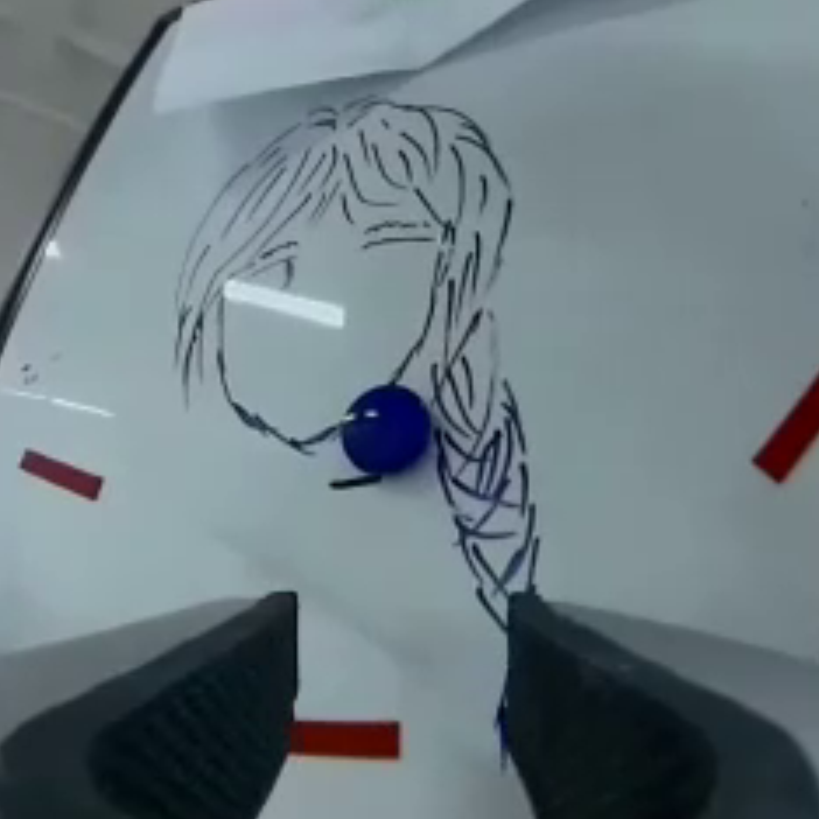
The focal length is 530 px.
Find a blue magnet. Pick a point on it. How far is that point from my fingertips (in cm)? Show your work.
Where the fingertips would meet: pixel (376, 585), depth ≈ 10.7 cm
Blue magnet: pixel (383, 428), depth ≈ 16.1 cm
Forward = object depth − fingertip depth = 16.1 − 10.7 = 5.4 cm
Right of the fingertips ≈ -0.1 cm
Down from the fingertips ≈ -2.5 cm
Distance = √(forward² + right² + down²) = √(5.4² + (-0.1)² + (-2.5)²) = 6.0 cm
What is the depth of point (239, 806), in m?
0.07
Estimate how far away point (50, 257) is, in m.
0.29
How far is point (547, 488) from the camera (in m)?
0.15
